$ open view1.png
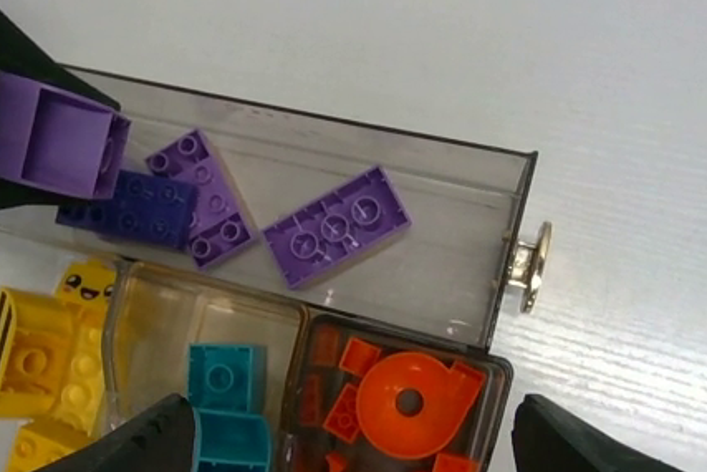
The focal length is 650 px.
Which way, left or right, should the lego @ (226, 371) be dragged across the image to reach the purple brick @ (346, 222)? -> right
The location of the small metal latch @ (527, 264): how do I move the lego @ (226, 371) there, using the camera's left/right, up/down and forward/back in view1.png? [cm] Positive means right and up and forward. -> (+13.2, +4.8, -3.5)
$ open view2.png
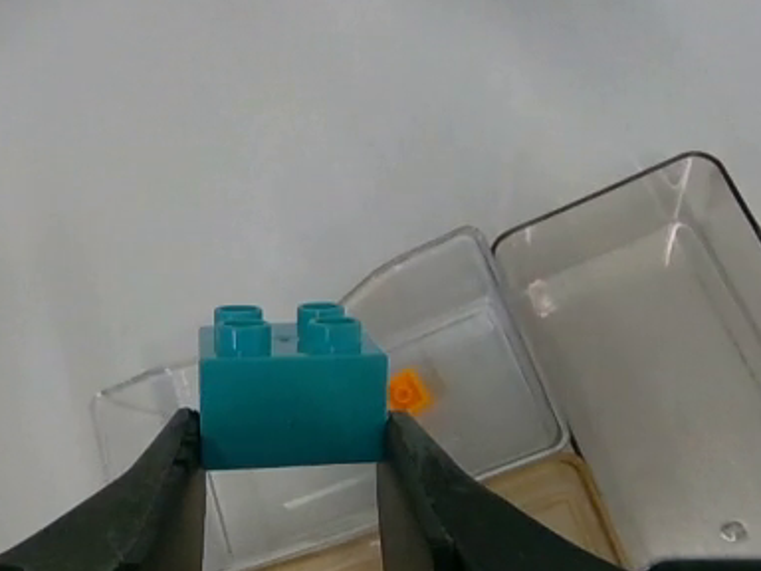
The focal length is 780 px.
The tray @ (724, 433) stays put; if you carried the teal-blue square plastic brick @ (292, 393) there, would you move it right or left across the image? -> right
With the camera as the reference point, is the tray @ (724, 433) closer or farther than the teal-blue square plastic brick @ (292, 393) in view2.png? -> farther
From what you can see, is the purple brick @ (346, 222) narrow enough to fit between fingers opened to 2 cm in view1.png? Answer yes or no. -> no
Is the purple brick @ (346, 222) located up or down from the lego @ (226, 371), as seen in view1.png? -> up
